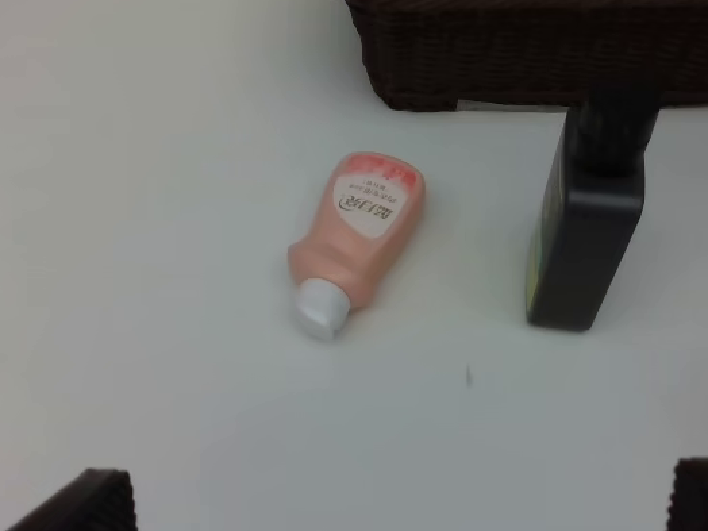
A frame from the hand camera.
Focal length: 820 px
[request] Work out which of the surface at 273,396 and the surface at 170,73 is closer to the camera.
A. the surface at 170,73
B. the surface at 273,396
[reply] B.
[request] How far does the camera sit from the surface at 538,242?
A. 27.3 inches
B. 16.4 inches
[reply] B.
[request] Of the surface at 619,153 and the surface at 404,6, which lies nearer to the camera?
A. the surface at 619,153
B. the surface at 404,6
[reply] A.
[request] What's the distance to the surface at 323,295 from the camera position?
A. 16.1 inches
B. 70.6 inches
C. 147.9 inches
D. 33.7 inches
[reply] A.
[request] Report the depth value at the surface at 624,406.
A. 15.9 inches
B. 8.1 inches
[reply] A.
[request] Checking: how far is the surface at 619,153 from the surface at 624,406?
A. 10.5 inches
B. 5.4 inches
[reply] B.
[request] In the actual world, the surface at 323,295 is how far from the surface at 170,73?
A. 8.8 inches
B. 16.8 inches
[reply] A.
